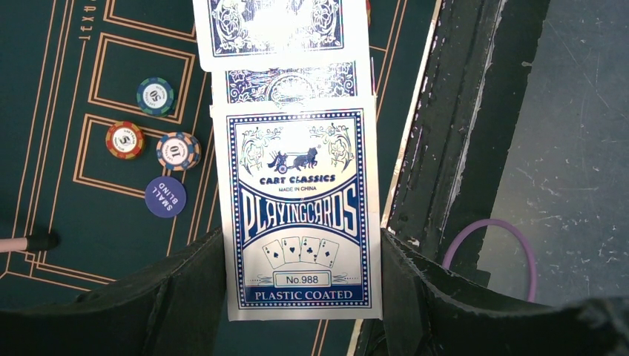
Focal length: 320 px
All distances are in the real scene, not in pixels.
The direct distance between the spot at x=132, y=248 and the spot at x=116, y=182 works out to 0.078 metres.
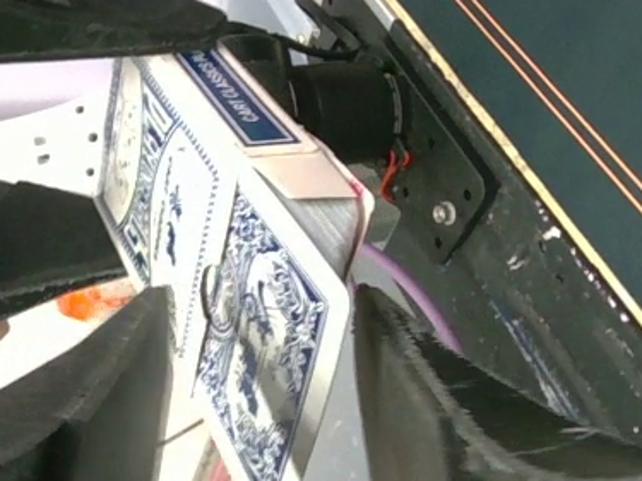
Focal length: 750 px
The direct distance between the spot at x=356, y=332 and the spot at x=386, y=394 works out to 0.030 metres.
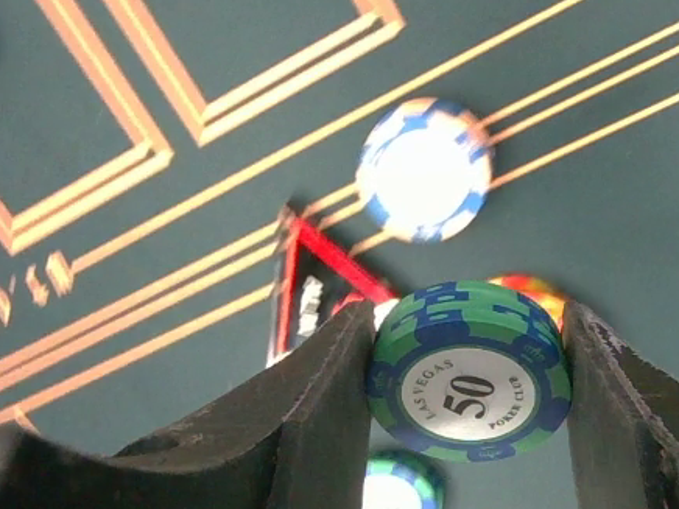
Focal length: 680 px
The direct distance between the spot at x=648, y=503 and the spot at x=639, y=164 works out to 0.147 metres.
